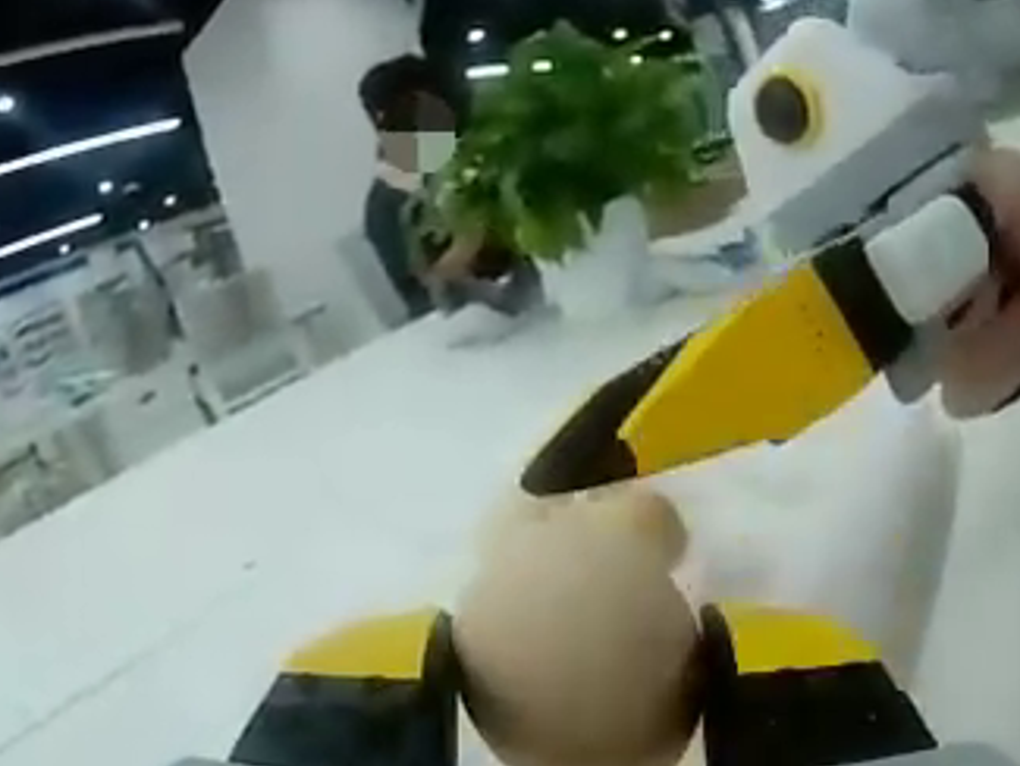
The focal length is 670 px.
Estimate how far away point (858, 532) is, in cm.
23.0
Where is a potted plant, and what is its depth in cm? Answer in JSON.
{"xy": [588, 130], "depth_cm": 67.9}
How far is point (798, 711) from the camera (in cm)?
6.9
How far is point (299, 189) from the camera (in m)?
3.221
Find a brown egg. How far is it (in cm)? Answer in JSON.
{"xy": [575, 632], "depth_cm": 8.8}
